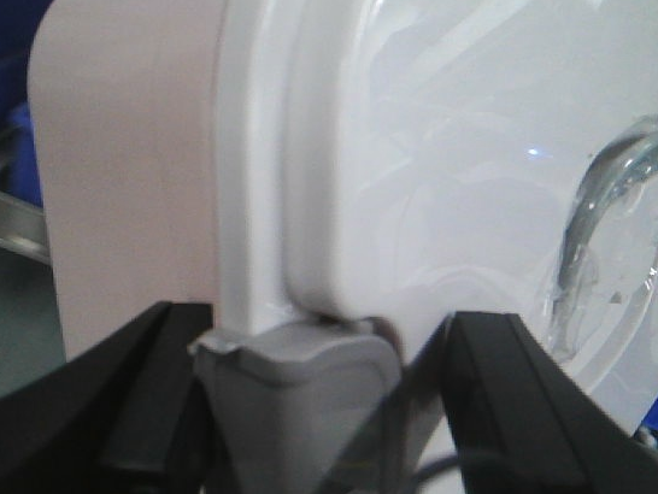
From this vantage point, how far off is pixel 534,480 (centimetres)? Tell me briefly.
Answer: Approximately 6.9 cm.
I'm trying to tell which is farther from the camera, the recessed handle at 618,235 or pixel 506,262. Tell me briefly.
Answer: The recessed handle at 618,235 lies farther out.
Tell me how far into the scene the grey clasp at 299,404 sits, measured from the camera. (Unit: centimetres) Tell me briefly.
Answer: The camera is 8.7 cm from the grey clasp at 299,404.
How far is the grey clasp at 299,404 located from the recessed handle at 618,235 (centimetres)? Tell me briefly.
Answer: Just about 13.0 cm.
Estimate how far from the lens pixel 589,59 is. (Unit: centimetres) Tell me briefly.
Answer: Pixel 589,59 sits about 13.1 cm away.
